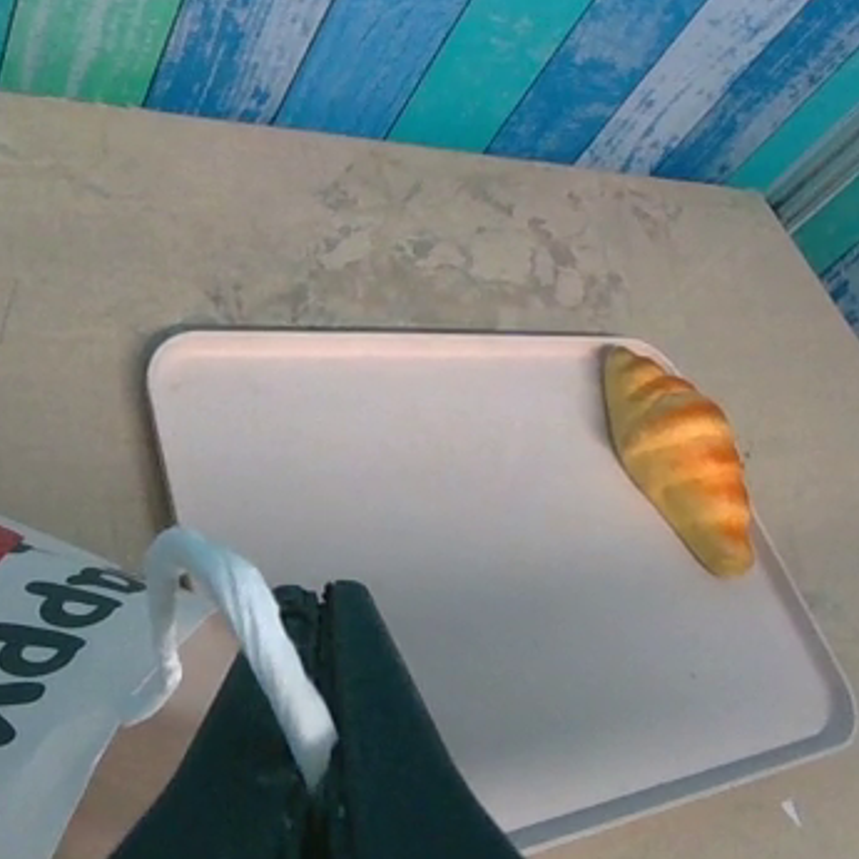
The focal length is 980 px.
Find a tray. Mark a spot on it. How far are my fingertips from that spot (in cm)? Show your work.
Where the fingertips would meet: pixel (317, 634), depth ≈ 9.5 cm
Tray: pixel (608, 683), depth ≈ 49.4 cm
Forward = object depth − fingertip depth = 49.4 − 9.5 = 39.9 cm
Right of the fingertips ≈ 15.2 cm
Down from the fingertips ≈ 16.4 cm
Distance = √(forward² + right² + down²) = √(39.9² + 15.2² + 16.4²) = 45.7 cm
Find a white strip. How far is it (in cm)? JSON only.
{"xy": [292, 688], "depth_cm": 7.0}
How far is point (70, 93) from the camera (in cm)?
61.2
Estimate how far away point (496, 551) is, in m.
0.517
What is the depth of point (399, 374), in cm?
56.7
